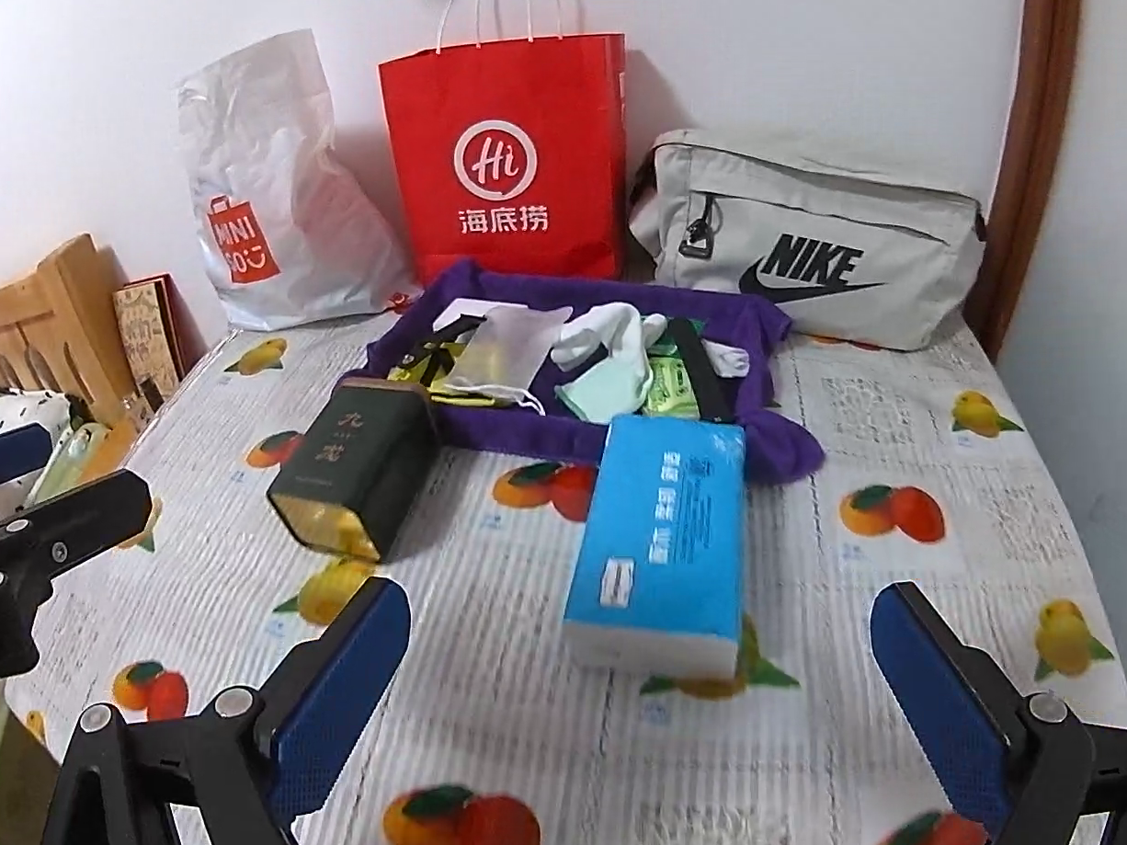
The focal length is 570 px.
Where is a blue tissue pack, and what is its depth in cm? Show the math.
Location: (657, 576)
Endpoints: (584, 536), (742, 557)
Size in pixels = sqrt((742 - 584)^2 + (557 - 536)^2) = 159 px
Real size: about 8.4 cm
Distance = focal length * real size / size in pixels = 570 * 8.4 / 159 = 30.1 cm
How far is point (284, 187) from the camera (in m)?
0.43
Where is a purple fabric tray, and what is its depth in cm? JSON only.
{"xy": [785, 451], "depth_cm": 39.4}
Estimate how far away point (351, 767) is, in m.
0.24
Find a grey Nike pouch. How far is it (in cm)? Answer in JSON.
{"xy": [805, 223], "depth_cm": 48.8}
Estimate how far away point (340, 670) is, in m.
0.08
